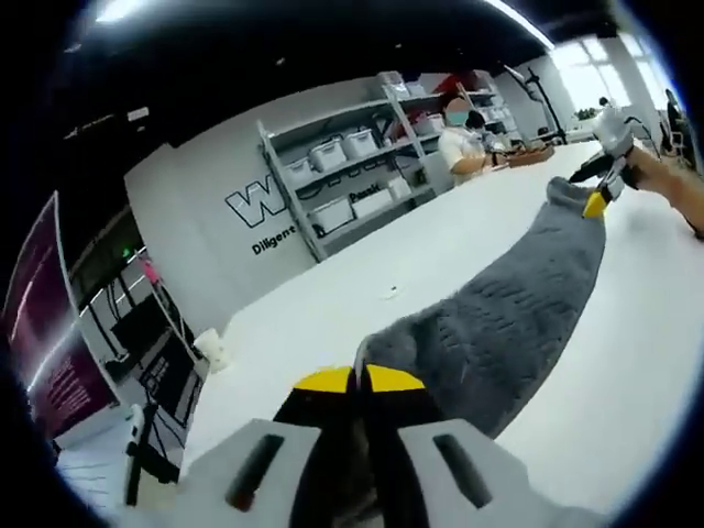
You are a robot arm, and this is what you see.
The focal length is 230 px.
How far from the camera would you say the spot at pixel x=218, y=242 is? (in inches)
86.9 in
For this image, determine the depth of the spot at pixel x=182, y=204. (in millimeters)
1897 mm
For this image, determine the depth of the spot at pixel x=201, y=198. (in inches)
82.2 in
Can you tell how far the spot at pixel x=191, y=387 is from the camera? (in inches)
63.3 in
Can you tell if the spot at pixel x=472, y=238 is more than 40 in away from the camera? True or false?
false
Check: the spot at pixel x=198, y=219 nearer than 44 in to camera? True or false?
false
